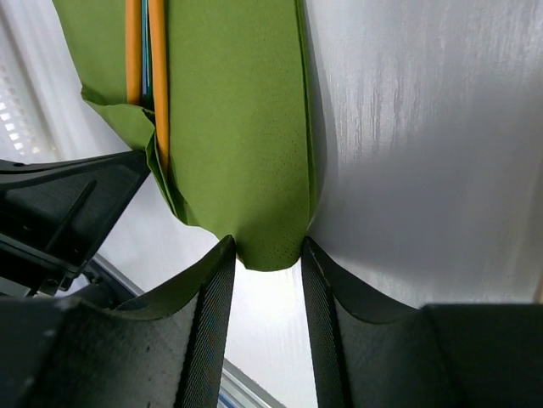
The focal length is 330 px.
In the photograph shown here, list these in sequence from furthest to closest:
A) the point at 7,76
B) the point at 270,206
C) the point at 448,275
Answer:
the point at 7,76
the point at 270,206
the point at 448,275

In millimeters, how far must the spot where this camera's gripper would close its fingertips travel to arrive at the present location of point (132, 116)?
108

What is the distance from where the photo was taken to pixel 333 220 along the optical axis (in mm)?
136

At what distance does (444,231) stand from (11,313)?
11.0cm

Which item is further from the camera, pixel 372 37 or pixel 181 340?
pixel 372 37

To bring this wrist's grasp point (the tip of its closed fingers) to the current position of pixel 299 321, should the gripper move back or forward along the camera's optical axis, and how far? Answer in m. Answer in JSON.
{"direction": "forward", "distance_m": 0.040}

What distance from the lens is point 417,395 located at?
0.038 metres

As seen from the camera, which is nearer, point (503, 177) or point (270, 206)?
point (503, 177)

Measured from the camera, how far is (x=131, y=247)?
1.117ft

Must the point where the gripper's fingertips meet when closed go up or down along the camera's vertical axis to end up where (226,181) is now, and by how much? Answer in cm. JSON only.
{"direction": "up", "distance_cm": 2.9}

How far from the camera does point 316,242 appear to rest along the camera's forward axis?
0.443 feet

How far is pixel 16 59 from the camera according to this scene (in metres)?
0.315

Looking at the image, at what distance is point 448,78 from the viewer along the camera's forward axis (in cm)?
8.7

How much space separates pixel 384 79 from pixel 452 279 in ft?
0.229

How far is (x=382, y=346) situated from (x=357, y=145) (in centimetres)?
8.0

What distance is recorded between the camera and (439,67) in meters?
0.087

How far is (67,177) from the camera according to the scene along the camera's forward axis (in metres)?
0.193

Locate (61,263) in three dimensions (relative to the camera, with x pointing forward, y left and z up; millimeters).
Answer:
(199, 130, -35)

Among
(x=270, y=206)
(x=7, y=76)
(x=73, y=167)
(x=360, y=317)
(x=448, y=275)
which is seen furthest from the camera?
(x=7, y=76)

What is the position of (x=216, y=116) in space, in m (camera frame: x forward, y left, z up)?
(0.147, 0.025, 0.039)

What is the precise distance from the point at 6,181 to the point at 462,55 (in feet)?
0.722

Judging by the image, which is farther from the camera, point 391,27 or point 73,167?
point 73,167

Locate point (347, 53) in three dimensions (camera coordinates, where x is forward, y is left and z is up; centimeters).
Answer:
(10.2, -2.3, 4.7)

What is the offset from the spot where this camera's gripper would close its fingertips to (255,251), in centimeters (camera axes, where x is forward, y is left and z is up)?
(1.1, 0.6, -0.4)

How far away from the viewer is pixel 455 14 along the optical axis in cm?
8.0

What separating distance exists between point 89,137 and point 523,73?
30.7cm

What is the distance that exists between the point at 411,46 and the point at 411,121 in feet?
0.068
